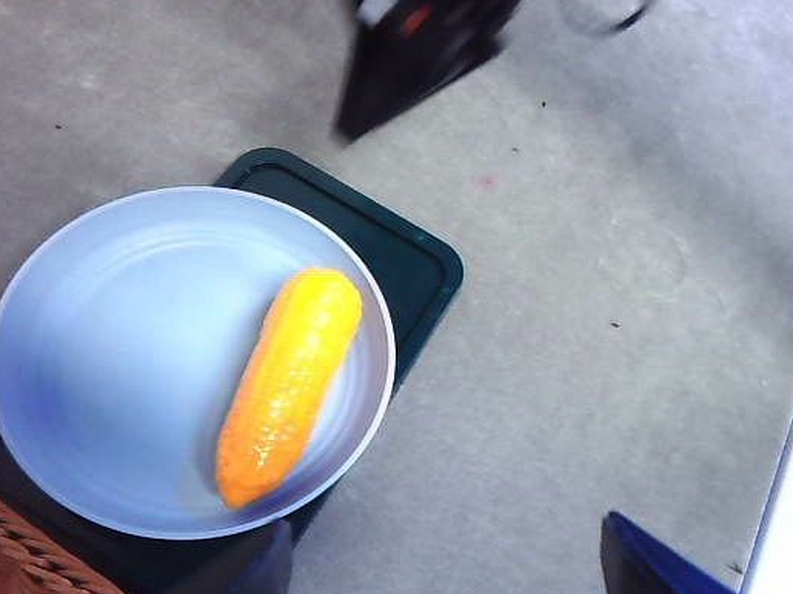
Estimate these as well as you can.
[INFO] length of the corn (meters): 0.139
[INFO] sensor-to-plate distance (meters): 0.387
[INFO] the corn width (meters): 0.044
